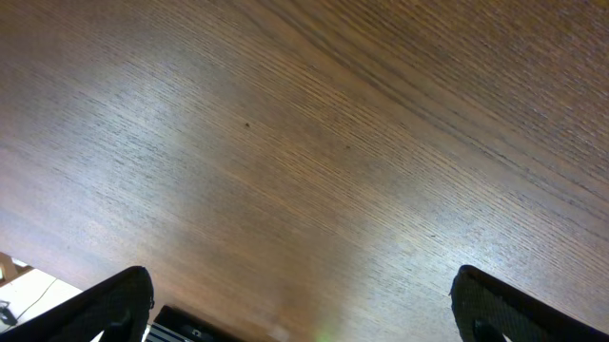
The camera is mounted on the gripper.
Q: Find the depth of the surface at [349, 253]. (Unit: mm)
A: 243 millimeters
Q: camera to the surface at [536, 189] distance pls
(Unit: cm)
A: 18.3 centimeters
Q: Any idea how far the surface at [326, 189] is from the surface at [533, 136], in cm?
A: 12.4 centimeters
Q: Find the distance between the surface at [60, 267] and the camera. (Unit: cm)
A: 35.0 centimeters
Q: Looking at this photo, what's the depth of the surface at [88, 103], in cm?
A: 21.9 centimeters
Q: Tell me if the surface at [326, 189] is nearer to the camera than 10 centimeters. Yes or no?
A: no
